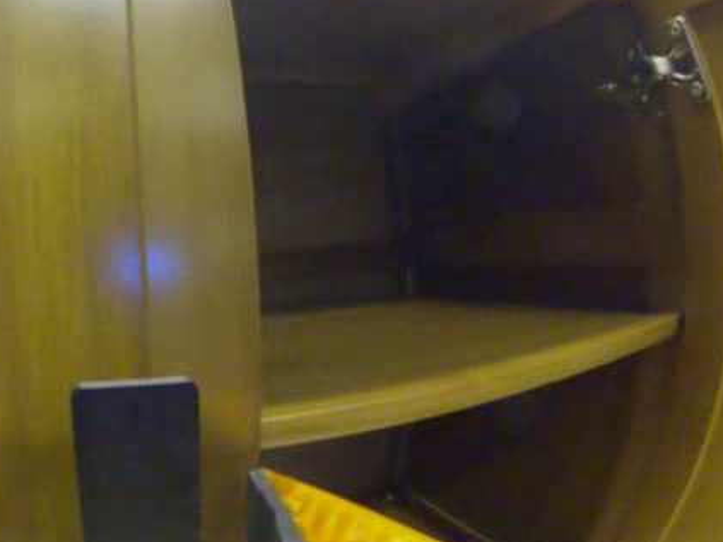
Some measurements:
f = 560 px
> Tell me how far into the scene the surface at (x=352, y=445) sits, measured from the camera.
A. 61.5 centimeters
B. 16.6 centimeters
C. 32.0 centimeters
A
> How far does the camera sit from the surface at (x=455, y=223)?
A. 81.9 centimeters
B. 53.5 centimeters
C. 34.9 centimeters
B
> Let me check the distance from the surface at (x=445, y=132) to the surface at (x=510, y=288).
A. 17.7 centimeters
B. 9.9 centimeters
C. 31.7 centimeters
A
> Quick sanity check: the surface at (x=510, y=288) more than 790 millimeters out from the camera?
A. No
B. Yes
A
